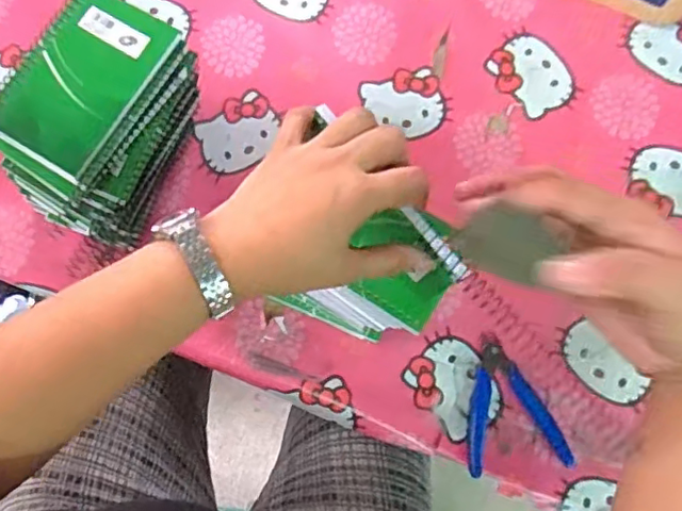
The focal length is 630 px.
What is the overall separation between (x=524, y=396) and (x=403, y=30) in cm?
36.7

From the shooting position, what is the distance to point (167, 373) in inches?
22.27

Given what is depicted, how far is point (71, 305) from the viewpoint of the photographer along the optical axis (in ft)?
1.032

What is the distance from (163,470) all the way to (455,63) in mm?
477

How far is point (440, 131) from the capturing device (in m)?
0.652

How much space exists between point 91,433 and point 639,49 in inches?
25.13

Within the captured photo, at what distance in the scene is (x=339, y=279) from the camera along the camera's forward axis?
1.233 ft

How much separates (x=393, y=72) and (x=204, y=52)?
18.5cm

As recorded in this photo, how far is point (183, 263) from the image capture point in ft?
1.092

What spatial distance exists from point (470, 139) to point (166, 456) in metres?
0.411

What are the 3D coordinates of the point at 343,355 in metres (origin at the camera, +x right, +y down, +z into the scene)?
(-0.002, 0.089, 0.559)

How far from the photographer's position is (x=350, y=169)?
35.8 cm

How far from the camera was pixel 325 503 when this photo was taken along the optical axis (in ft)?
1.768

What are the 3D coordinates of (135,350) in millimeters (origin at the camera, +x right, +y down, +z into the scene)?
(-113, 53, 328)

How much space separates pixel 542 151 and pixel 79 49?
0.433 m

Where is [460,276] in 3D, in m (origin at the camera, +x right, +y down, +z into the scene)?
(0.063, 0.014, 0.380)

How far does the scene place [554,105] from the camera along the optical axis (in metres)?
0.682

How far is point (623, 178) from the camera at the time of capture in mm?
670
